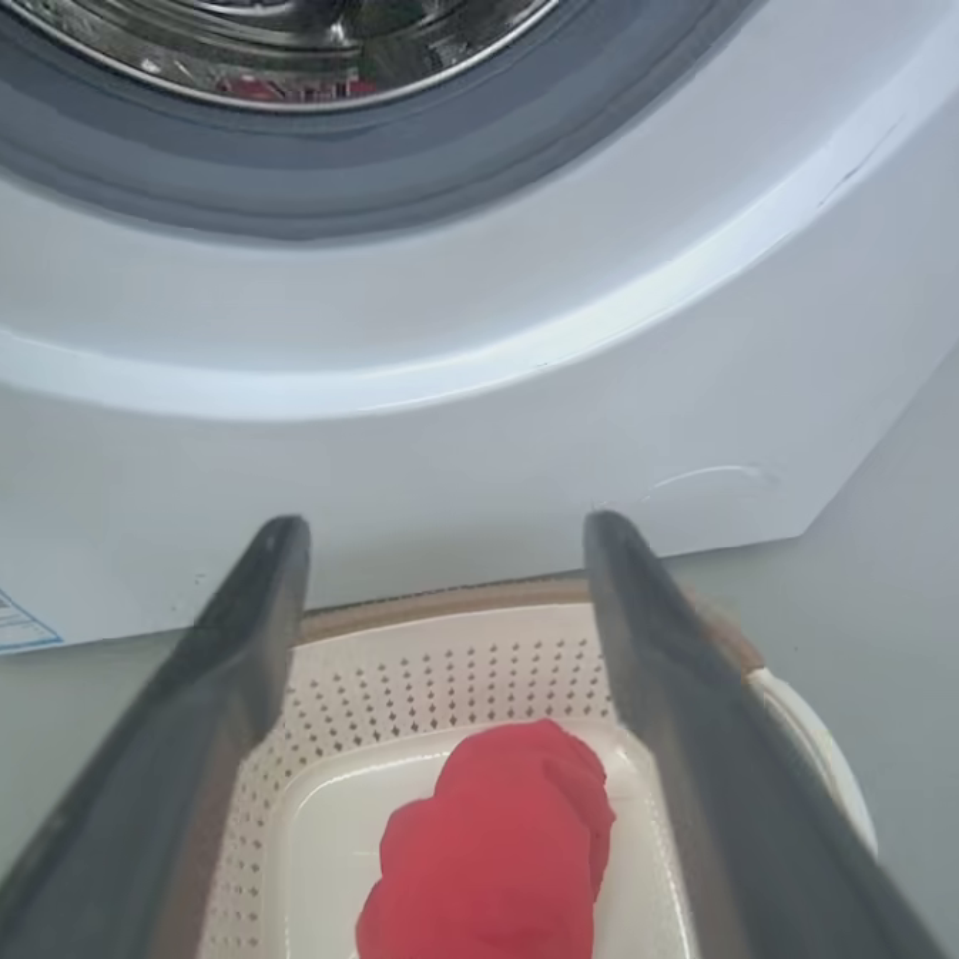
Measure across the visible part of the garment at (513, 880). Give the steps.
Real size ~ 11.3 cm
Edges: (379, 857), (598, 895)
Size in the image = sqrt((598 - 379)**2 + (895 - 857)**2) = 222 px
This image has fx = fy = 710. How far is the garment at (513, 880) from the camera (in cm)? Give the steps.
Depth = focal length * real size / size in the image = 710 * 11.3 / 222 = 36.1 cm
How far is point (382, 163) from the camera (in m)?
0.258
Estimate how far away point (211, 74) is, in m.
0.301
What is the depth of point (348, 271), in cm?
29.0
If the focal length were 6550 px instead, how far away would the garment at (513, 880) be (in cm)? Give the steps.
Depth = focal length * real size / size in the image = 6550 * 11.3 / 222 = 333.4 cm
